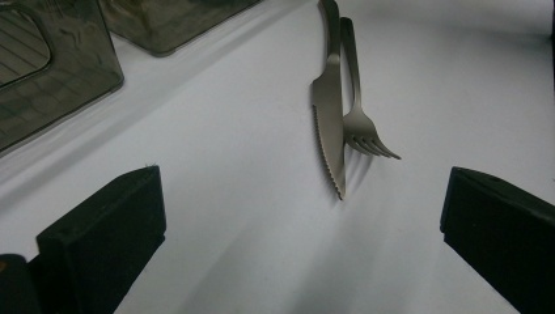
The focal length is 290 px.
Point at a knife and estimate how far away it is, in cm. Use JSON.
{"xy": [326, 84], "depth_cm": 20.6}
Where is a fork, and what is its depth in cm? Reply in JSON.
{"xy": [359, 127], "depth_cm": 18.4}
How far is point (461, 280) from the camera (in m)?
0.136
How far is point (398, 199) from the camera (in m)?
0.160
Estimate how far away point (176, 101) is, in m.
0.184
